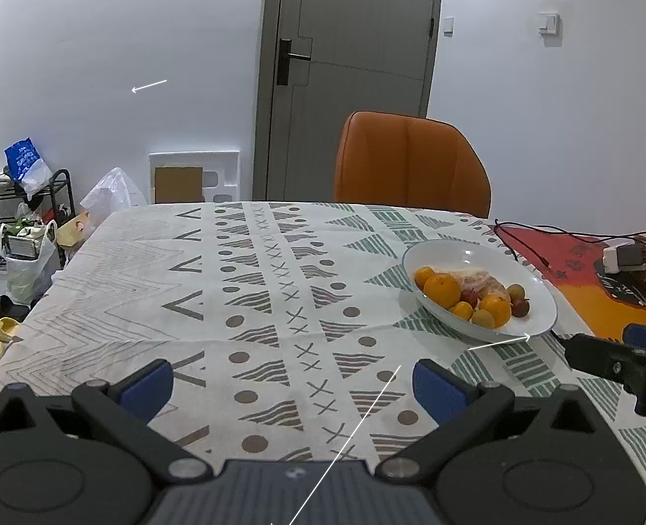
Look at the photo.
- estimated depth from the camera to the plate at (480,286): 42.1 cm
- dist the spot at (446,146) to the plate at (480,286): 63.7 cm
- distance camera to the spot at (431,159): 93.6 cm
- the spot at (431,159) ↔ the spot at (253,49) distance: 108.9 cm
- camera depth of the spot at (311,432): 24.7 cm
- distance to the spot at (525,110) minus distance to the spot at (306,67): -46.9 cm
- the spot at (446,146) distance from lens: 93.3 cm
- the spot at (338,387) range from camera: 29.3 cm
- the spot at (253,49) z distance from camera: 147.6 cm
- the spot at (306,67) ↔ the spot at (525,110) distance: 101.2 cm
